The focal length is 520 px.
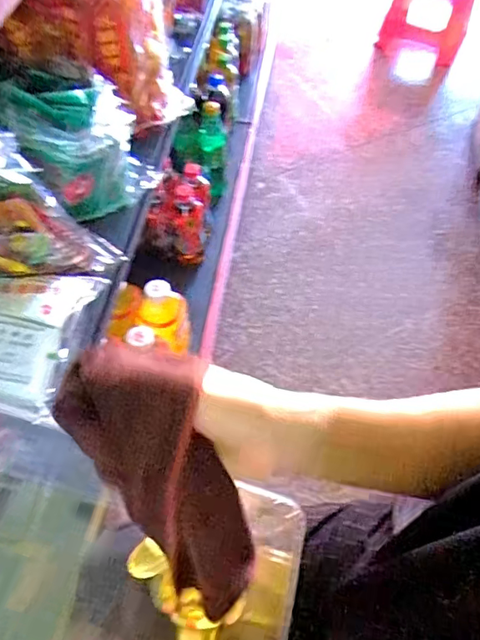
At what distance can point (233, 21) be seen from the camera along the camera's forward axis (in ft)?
4.903

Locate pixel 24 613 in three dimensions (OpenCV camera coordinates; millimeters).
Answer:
(-243, 331, 581)

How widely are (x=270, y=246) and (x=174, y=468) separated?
1.164 meters

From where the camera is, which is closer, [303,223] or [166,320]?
[166,320]

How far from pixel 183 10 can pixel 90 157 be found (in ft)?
1.735

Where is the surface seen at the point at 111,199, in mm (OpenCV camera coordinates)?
(-181, -169, 725)

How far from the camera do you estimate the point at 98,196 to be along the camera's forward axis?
70.1cm

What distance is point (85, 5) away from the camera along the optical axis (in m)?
0.630

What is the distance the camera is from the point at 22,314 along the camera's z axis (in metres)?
0.548

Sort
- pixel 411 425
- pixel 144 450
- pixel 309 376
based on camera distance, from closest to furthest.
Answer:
pixel 144 450 → pixel 411 425 → pixel 309 376

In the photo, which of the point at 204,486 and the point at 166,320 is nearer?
the point at 204,486

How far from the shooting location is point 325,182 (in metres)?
1.576

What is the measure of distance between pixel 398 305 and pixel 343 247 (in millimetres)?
236

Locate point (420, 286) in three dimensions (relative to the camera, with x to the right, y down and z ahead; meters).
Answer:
(0.474, -0.088, 1.369)

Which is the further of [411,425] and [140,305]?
[140,305]

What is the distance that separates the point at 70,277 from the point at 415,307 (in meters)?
0.969

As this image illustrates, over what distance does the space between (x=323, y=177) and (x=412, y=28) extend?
2.359 ft

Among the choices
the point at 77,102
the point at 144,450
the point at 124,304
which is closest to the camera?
the point at 144,450

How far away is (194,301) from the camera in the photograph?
1268 mm

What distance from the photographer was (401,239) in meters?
1.442

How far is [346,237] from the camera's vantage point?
1.459 metres

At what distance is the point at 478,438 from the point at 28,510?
16.82 inches

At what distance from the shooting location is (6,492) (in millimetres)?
511
